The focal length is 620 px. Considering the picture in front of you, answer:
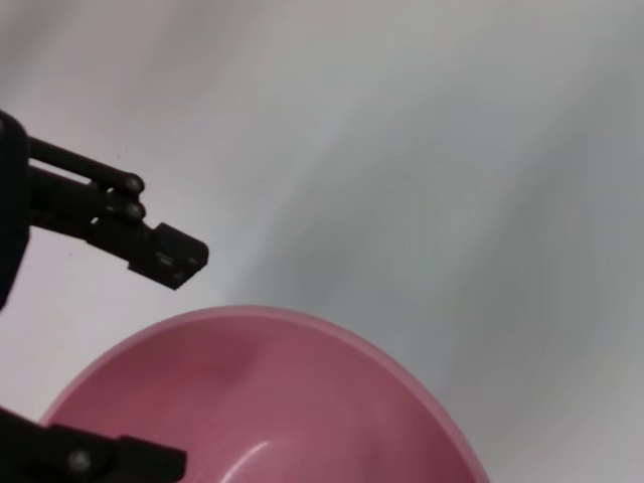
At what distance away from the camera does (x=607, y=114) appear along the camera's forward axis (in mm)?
213

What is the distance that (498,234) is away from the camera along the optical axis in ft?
0.71

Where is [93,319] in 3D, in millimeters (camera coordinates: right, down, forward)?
(-84, 33, 247)

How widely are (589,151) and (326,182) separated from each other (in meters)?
0.09

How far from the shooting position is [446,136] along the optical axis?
0.743 feet

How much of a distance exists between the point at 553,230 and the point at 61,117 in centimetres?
21.0

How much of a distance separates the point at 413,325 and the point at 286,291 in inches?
1.88

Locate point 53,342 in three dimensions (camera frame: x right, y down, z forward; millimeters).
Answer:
(-100, 43, 251)

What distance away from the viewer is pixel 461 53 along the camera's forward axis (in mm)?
231

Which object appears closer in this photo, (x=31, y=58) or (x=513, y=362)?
(x=513, y=362)

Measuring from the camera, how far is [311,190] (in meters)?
0.24

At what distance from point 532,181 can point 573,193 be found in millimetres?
13

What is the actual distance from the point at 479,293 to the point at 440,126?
0.204 ft

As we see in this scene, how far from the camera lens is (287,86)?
0.25 meters

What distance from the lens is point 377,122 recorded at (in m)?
0.23

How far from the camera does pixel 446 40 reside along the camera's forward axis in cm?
23.3

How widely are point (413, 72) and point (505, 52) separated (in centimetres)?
3.3

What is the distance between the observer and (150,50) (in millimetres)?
272

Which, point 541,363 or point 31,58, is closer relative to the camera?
point 541,363

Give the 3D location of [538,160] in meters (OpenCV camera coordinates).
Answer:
(0.080, -0.026, 0.216)
